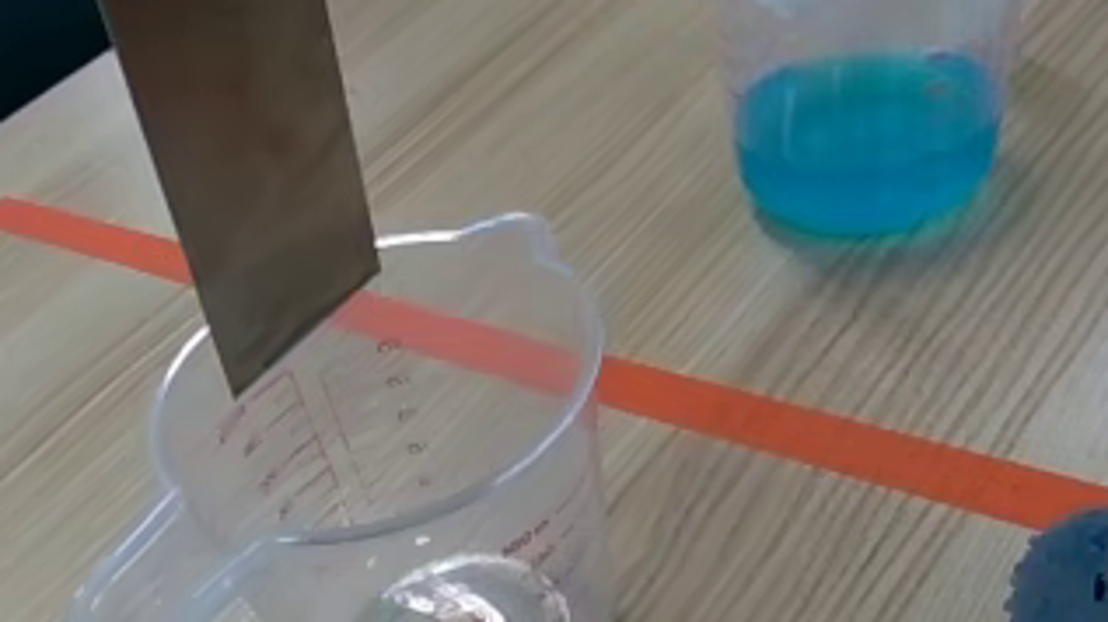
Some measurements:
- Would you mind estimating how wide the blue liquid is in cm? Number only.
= 7.3
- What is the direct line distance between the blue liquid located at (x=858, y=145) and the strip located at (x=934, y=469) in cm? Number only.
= 10.6
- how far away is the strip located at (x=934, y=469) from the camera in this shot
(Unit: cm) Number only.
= 33.5
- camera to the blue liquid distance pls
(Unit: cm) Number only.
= 38.5
